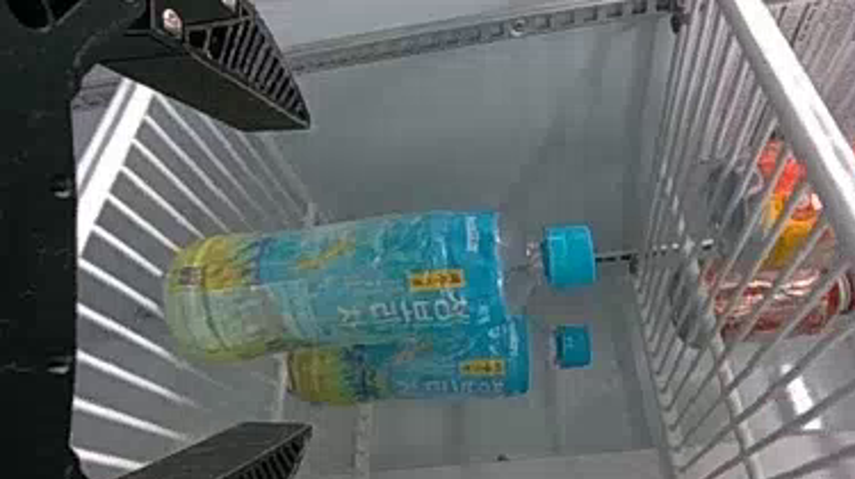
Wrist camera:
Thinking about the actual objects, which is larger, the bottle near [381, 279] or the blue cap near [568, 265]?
the bottle
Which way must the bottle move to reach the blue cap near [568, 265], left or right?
right
